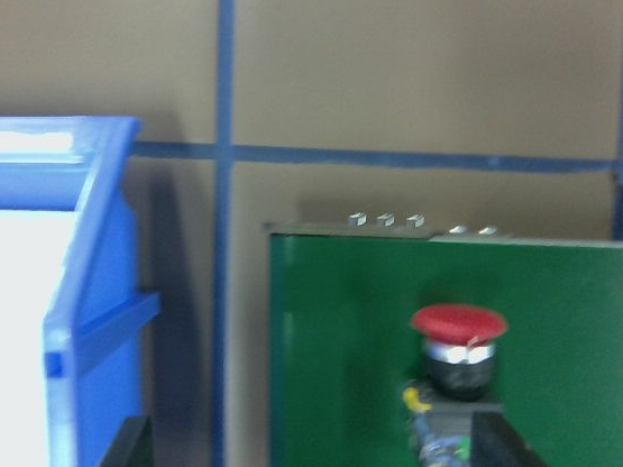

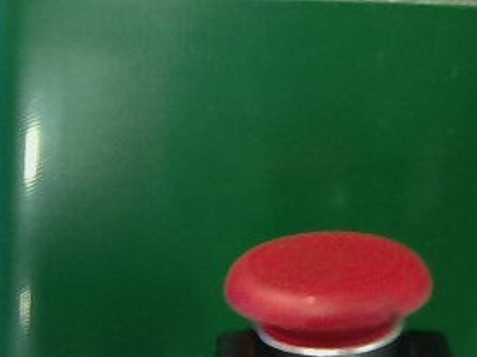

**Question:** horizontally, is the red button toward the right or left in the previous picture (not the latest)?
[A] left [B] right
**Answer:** [B]

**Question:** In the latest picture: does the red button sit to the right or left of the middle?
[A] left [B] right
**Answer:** [B]

